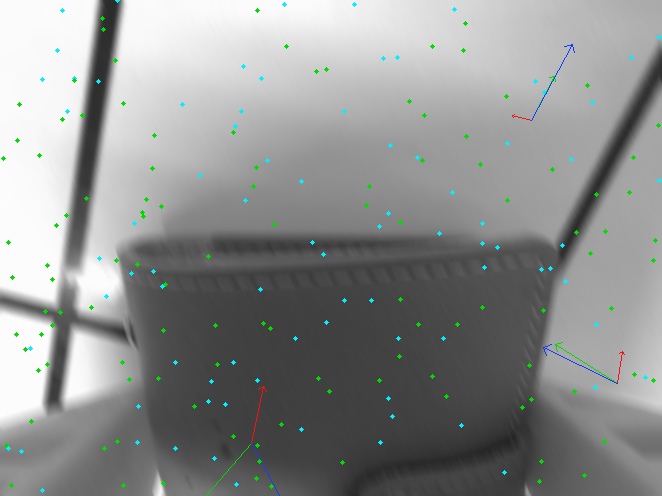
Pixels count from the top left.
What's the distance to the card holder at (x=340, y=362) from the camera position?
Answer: It's roughly 0.066 metres from the lens.
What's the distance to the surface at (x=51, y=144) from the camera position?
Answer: 0.078 metres from the camera.
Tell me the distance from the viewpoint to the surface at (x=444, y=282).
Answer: Approximately 0.064 metres.
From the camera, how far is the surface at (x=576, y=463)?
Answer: The surface at (x=576, y=463) sits about 0.068 metres away.
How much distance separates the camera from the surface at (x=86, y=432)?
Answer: The surface at (x=86, y=432) sits about 0.068 metres away.
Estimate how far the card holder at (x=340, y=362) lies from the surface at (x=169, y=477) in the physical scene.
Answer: About 0.047 metres, straight-line.
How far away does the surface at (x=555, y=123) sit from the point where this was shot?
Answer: The surface at (x=555, y=123) sits about 0.078 metres away.
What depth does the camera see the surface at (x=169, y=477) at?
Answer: 0.082 metres from the camera.
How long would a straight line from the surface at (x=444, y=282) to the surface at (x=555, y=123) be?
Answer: Roughly 0.042 metres in a straight line.
